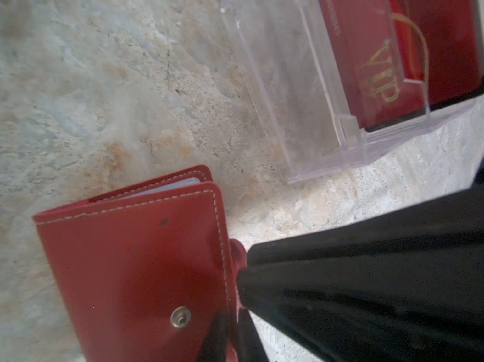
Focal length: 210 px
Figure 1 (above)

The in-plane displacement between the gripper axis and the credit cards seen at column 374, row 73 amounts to 3.1 inches right and 3.7 inches up.
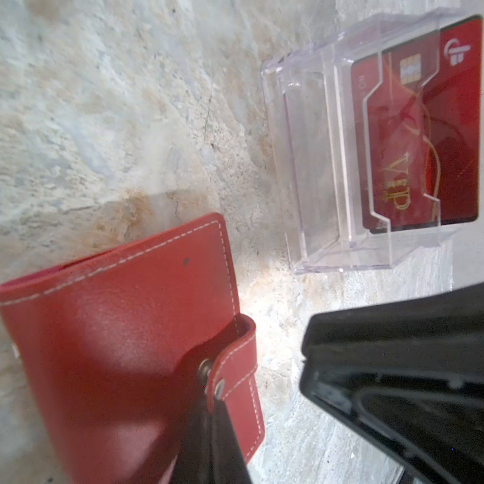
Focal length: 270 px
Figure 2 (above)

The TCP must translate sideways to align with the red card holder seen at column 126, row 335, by 1.0 inches left.
